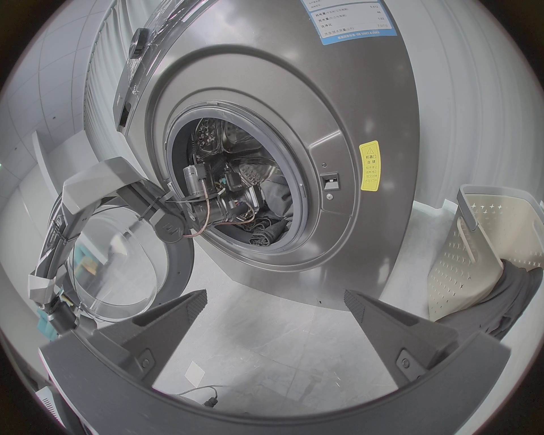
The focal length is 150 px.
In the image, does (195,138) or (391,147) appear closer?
(391,147)

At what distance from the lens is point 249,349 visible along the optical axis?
1.350 feet

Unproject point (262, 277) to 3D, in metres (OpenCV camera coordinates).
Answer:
(-0.035, 0.201, 0.462)

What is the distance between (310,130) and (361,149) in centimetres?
5.6

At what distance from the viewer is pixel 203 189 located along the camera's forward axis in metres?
0.257

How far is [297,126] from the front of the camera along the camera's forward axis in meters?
0.144

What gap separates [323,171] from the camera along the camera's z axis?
6.46 inches

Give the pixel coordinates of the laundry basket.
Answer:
[454, 267]

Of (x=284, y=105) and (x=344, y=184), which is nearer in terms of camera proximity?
(x=284, y=105)

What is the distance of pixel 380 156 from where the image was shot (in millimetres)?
120

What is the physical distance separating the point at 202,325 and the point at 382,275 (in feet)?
2.367

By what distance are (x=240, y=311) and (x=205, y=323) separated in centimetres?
19.0

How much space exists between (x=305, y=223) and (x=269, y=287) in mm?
370

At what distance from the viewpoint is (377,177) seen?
0.134m

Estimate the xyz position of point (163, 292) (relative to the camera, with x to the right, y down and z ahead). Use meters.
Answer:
(-0.334, 0.230, 0.352)

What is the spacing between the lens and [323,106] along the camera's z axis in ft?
0.380

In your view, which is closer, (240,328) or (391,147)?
(391,147)

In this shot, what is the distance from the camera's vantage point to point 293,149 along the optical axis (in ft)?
0.543
